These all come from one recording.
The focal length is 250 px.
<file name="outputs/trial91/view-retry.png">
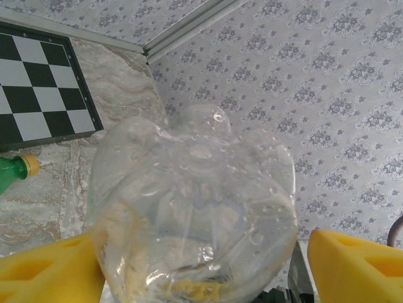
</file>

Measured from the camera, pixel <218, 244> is 71 millimetres away.
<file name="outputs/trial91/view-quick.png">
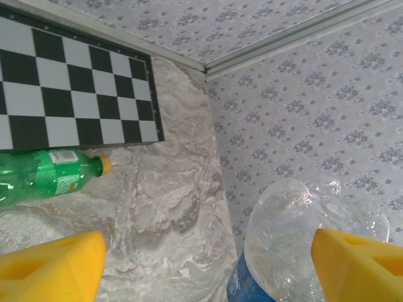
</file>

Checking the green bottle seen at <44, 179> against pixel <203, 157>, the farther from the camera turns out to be pixel <203, 157>.
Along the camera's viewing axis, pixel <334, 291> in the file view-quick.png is 79 millimetres out.
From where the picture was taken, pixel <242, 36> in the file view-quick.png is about 656 millimetres away.
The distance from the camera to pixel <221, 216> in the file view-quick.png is 695 millimetres.
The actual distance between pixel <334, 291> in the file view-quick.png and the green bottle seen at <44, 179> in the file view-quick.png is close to 309 millimetres.
